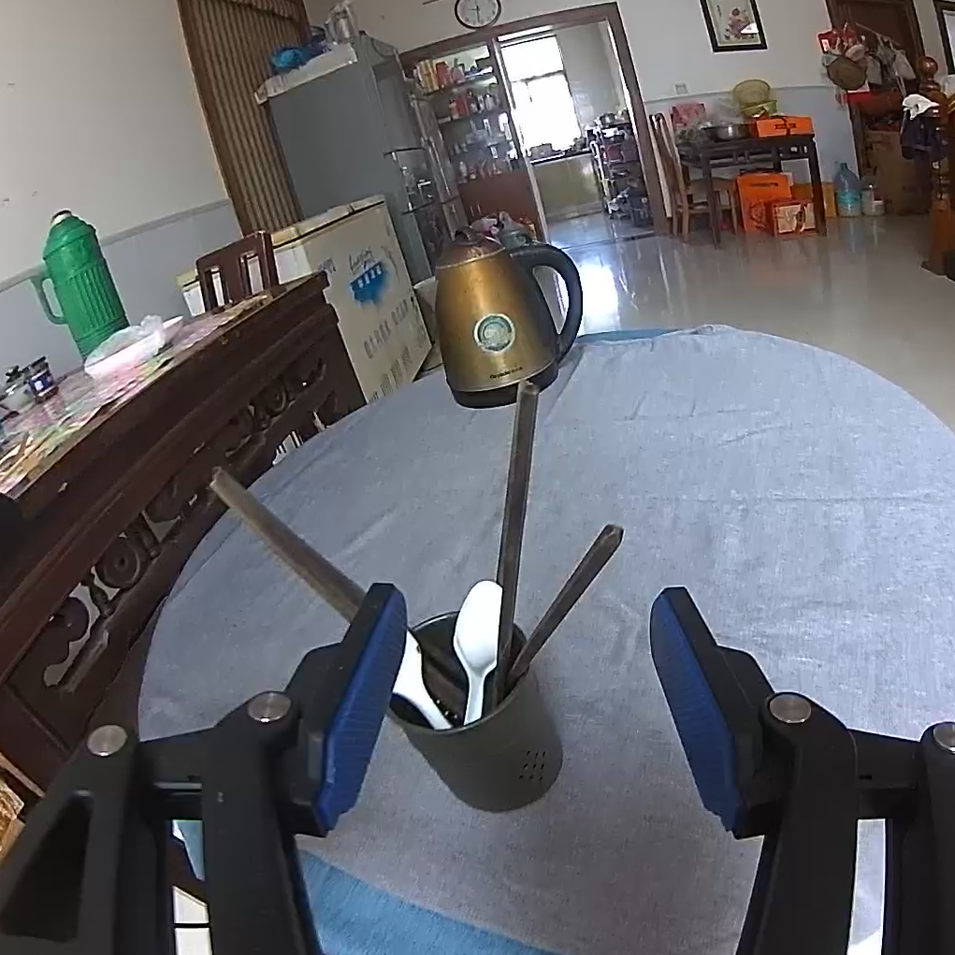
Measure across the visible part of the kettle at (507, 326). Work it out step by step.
True span: about 20.2 cm
Edges: (505, 403), (510, 250)
Apparent span = sqrt((510 - 505)^2 + (403 - 250)^2) = 153 px
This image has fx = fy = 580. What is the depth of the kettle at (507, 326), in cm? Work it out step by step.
Depth = focal length * true span / apparent span = 580 * 20.2 / 153 = 76.6 cm
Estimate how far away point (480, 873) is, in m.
0.245
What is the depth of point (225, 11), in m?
2.113
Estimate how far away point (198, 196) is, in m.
2.032
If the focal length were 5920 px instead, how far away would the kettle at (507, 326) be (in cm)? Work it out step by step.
Depth = focal length * true span / apparent span = 5920 * 20.2 / 153 = 781.6 cm
